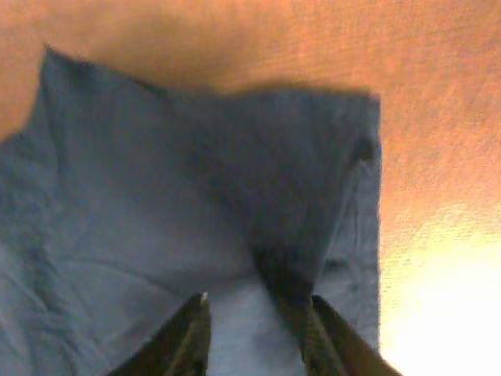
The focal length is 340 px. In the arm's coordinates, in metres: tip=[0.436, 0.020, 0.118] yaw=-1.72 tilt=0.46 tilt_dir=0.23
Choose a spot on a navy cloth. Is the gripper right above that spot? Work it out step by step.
Navy cloth: pixel (115, 214)
Where the gripper would land: (291, 238)
Error right in the image: about -0.130 m
Error up in the image: about 0.013 m
Image right, in the arm's axes = (cos(yaw), sin(yaw)) = (cos(-1.72), sin(-1.72)) = (-0.149, -0.989)
Image up, in the arm's axes = (-sin(yaw), cos(yaw)) = (0.989, -0.149)
Move = error right * image right + error up * image up = -0.130 * (-0.149, -0.989) + 0.013 * (0.989, -0.149) = (0.032, 0.127) m
Target = tip + move = (0.436, 0.020) + (0.032, 0.127) = (0.468, 0.147) m
Distance to move = sqrt(0.032^2 + 0.127^2) = 0.131 m
Lined up (within 0.02 m)? 0.131 >= 0.02, so no
